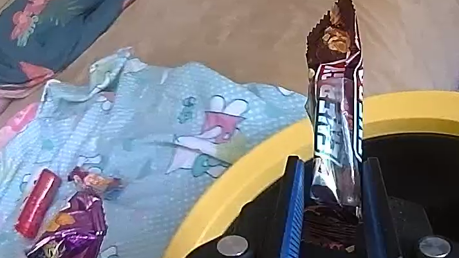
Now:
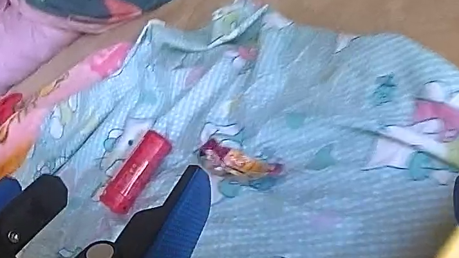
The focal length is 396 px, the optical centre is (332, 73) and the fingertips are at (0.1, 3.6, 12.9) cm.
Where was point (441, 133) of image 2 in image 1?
[220, 137]
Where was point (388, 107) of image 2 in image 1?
[189, 122]
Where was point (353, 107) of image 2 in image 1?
[168, 126]
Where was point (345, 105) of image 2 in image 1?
[163, 126]
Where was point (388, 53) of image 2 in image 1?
[190, 79]
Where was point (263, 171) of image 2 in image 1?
[109, 185]
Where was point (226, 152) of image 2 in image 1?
[85, 176]
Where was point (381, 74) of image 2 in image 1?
[185, 97]
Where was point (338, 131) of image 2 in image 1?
[156, 147]
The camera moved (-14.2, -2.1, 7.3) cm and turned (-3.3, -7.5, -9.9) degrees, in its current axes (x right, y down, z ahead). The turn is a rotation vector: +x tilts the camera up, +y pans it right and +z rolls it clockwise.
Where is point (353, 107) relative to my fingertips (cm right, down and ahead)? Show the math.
Match in image 1: (168, 126)
Lens distortion: too large to triangulate
Depth by eye ≈ 32.8 cm
Right of the camera = (x - centre x) × depth / focal length = (353 - 332) × 32.8 / 396 = 1.7 cm
Down from the camera = (y - centre y) × depth / focal length = (107 - 73) × 32.8 / 396 = 2.8 cm
Offset = (right, down, depth) - fingertips = (1.7, 2.8, 32.8) - (0.1, 3.6, 12.9) = (1.6, -0.8, 19.9) cm
Would closing now pinch that exact spot? no
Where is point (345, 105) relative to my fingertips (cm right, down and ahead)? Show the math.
Match in image 1: (163, 126)
Lens distortion: too large to triangulate
Depth by eye ≈ 33.3 cm
Right of the camera = (x - centre x) × depth / focal length = (345 - 332) × 33.3 / 396 = 1.1 cm
Down from the camera = (y - centre y) × depth / focal length = (105 - 73) × 33.3 / 396 = 2.7 cm
Offset = (right, down, depth) - fingertips = (1.1, 2.7, 33.3) - (0.1, 3.6, 12.9) = (1.0, -0.9, 20.4) cm
Would closing now pinch that exact spot? no
